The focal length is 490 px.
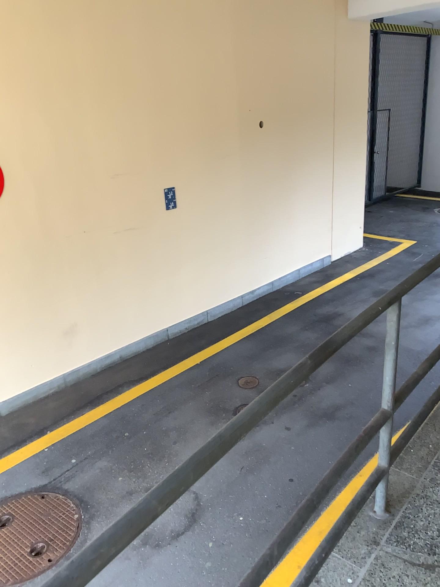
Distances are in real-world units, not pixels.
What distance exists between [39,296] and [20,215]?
732 millimetres

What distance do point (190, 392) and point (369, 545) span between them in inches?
114

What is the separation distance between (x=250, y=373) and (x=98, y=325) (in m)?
1.58

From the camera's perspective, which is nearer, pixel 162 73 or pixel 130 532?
pixel 130 532

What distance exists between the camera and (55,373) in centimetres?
467

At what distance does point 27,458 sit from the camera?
373 cm

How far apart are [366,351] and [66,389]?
9.79 ft

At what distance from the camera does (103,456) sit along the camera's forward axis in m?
3.73

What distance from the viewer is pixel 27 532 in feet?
10.2

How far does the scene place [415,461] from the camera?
213cm

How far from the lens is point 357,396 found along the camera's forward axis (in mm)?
4160

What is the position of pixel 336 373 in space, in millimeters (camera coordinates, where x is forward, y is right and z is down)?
(4566, 1103, 811)

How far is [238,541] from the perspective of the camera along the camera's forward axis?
290 centimetres

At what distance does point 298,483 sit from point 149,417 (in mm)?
1463

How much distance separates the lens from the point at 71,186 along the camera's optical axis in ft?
14.3

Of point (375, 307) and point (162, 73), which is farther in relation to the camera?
point (162, 73)

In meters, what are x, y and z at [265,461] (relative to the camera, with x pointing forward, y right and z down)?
(3.52, 0.34, 1.25)

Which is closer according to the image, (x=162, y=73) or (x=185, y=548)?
(x=185, y=548)

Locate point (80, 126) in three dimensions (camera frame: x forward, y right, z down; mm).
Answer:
(4305, -1225, -1420)

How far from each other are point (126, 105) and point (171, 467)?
10.6 feet

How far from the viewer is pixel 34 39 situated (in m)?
3.88

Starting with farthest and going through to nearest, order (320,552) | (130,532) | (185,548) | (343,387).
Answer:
(343,387) > (185,548) > (320,552) > (130,532)

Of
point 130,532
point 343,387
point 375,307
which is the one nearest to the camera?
point 130,532
